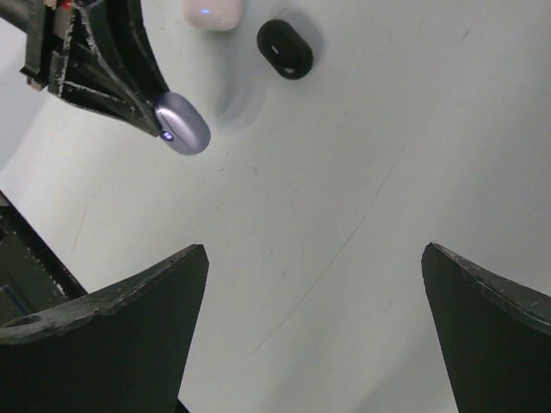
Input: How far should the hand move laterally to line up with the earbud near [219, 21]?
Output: Left by 9.8 cm.
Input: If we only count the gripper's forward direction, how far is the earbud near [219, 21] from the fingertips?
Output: 30.6 cm.
